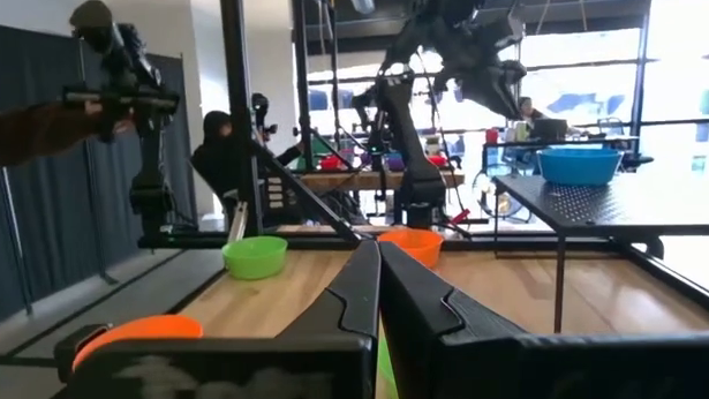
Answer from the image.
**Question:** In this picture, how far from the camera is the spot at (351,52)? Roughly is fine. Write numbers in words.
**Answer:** Three hundred eighty-five centimetres.

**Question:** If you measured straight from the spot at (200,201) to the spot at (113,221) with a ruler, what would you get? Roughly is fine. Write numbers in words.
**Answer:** Eighty-four centimetres.

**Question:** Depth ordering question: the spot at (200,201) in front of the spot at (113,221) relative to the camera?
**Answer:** Nope.

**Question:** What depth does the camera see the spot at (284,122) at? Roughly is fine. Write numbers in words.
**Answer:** Three hundred sixty-nine centimetres.

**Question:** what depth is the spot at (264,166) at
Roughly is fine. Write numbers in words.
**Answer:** Eighty-five centimetres.

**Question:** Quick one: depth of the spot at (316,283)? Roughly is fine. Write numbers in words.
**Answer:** Sixty-four centimetres.

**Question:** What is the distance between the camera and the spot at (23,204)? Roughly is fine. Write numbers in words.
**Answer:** Two hundred eighteen centimetres.

